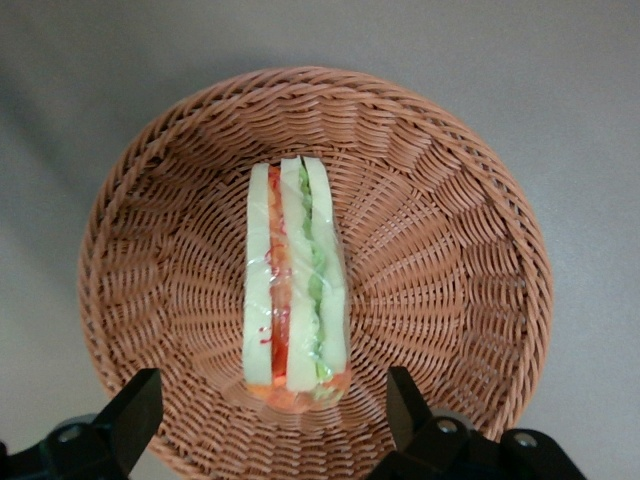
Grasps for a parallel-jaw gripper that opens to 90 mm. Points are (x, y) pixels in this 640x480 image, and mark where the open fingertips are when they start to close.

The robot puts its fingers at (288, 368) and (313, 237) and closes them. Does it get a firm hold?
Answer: No

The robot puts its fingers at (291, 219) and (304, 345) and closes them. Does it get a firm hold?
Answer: No

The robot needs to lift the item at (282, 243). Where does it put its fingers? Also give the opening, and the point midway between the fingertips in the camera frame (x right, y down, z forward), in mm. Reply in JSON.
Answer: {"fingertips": [[232, 297], [371, 314]], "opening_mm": 73, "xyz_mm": [-11, 31, 200]}

